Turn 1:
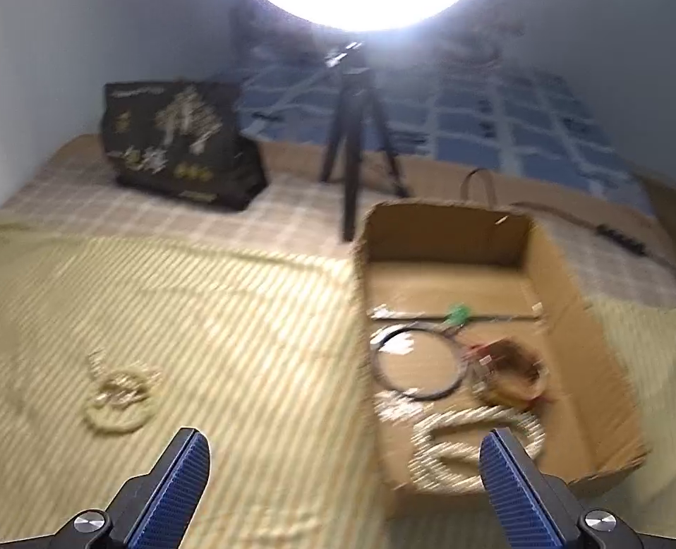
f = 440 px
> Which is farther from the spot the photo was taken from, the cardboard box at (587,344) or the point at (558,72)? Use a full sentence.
Of the pair the cardboard box at (587,344) and the point at (558,72), the one farther out is the point at (558,72).
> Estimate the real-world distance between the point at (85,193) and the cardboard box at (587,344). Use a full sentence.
The distance of the point at (85,193) from the cardboard box at (587,344) is about 0.624 metres.
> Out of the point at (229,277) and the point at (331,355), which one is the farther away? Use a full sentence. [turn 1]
Of the point at (229,277) and the point at (331,355), the camera is farther from the point at (229,277).
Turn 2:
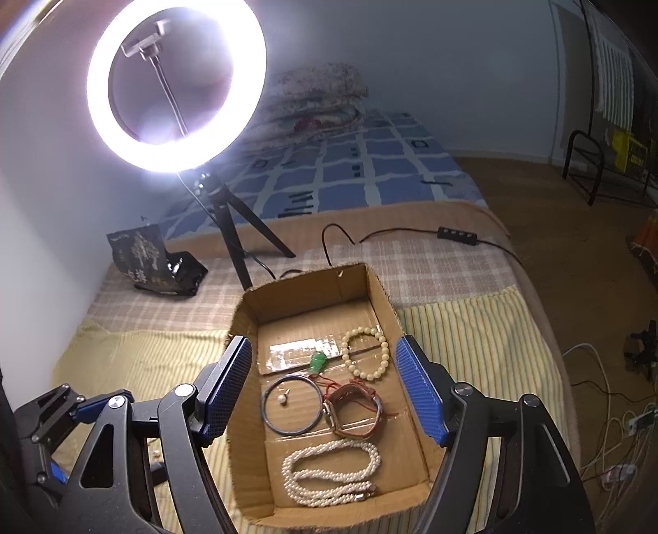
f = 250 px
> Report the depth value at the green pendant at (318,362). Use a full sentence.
The distance between the camera and the green pendant at (318,362) comes out to 0.273 metres.
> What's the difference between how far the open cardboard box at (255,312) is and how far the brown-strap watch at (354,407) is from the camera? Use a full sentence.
The distance from the camera to the open cardboard box at (255,312) minus the distance to the brown-strap watch at (354,407) comes out to 0.084 metres.
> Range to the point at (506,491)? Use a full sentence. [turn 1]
The range from the camera to the point at (506,491) is 0.088 metres.
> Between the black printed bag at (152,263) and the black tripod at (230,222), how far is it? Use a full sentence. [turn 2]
A straight line from the black tripod at (230,222) to the black printed bag at (152,263) would be 0.192 metres long.
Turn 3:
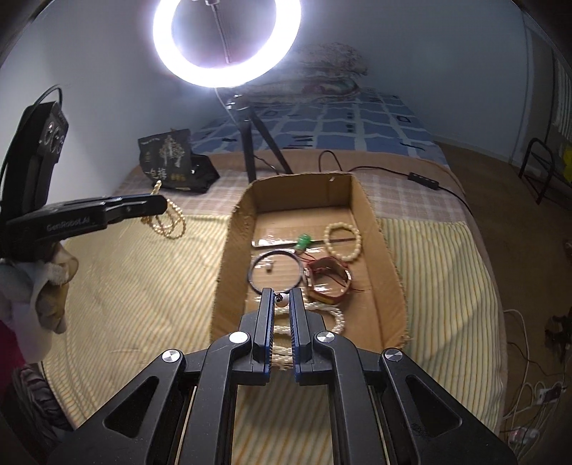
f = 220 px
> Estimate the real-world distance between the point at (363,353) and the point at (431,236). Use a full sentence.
As the crow flies, the point at (363,353) to the point at (431,236) is 0.287 metres.
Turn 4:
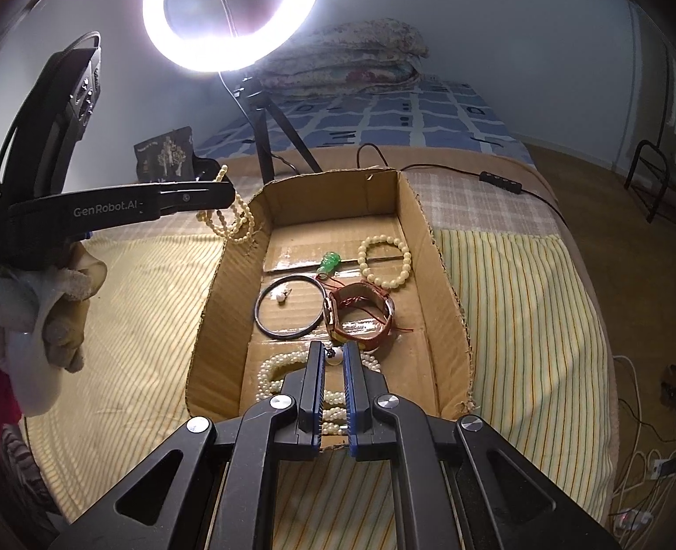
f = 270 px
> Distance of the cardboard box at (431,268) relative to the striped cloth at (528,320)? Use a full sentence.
The actual distance between the striped cloth at (528,320) and the cardboard box at (431,268) is close to 0.109 metres.
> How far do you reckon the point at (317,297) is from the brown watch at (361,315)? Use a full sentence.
The estimated distance from the brown watch at (361,315) to the point at (317,297) is 0.047 metres.
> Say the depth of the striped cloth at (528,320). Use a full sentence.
The striped cloth at (528,320) sits 0.198 metres from the camera.
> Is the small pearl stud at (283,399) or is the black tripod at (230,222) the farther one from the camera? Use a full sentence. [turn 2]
Between the small pearl stud at (283,399) and the black tripod at (230,222), the one lying at greater depth is the black tripod.
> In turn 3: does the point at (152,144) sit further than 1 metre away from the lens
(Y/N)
N.
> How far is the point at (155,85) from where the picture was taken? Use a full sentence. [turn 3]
From the lens, the point at (155,85) is about 0.623 metres away.
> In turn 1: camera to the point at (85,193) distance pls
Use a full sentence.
From where the picture was taken, the point at (85,193) is about 0.537 metres away.
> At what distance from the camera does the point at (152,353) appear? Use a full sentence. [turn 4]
The picture puts the point at (152,353) at a depth of 0.239 metres.
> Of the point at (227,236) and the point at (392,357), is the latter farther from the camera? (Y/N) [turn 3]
N.
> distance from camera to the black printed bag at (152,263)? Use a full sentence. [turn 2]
The distance between the camera and the black printed bag at (152,263) comes out to 0.383 metres.
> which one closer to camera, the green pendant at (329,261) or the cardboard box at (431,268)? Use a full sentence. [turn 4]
For the green pendant at (329,261) versus the cardboard box at (431,268), closer to the camera is the cardboard box.
